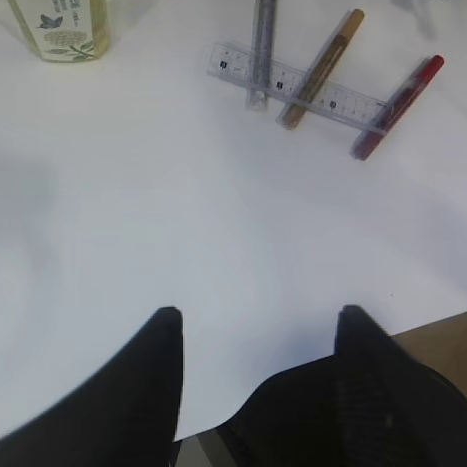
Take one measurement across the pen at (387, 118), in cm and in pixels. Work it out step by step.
Real size ≈ 12.6 cm
Opposite edges: (356, 156), (439, 56)
Size in the image = √((439 − 356)² + (156 − 56)²) = 130 px
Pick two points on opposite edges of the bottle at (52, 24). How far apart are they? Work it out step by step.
Real size ≈ 5.8 cm
Opposite edges: (20, 24), (107, 24)
Size in the image = 107 − 20 = 87 px
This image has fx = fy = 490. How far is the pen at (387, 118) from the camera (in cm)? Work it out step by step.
Distance = focal length × real size ÷ size in the image = 490 × 12.6 ÷ 130 = 47.5 cm
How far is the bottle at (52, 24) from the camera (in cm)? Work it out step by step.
Distance = focal length × real size ÷ size in the image = 490 × 5.8 ÷ 87 = 32.7 cm
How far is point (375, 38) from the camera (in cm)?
45.9
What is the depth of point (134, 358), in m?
0.091
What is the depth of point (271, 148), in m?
0.424
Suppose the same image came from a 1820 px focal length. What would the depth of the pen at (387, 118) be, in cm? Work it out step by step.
Distance = focal length × real size ÷ size in the image = 1820 × 12.6 ÷ 130 = 176.4 cm
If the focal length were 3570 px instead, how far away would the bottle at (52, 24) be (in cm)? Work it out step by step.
Distance = focal length × real size ÷ size in the image = 3570 × 5.8 ÷ 87 = 238.0 cm
